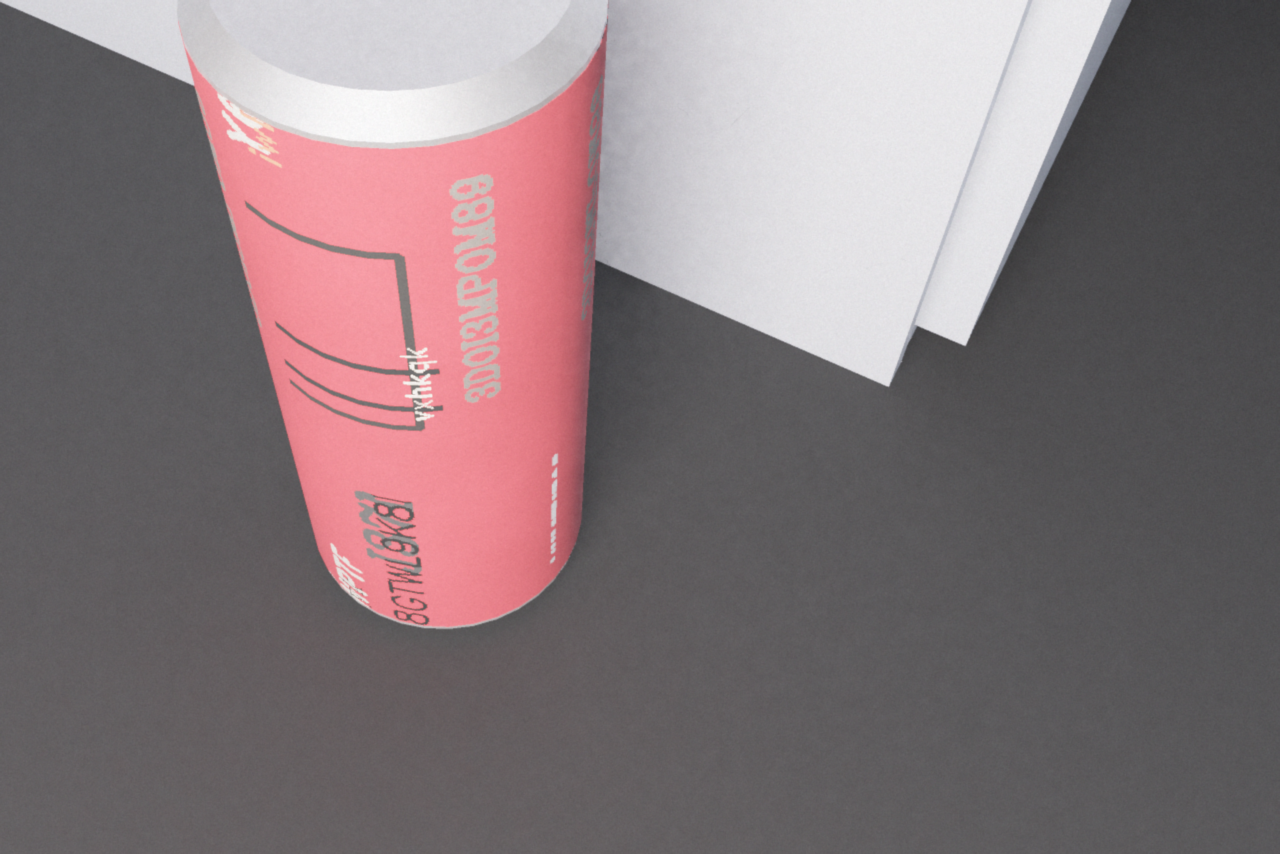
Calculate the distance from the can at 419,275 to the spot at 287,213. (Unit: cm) 1.8 cm.
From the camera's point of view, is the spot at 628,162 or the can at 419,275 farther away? The spot at 628,162.
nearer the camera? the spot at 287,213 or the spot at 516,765 The spot at 287,213.
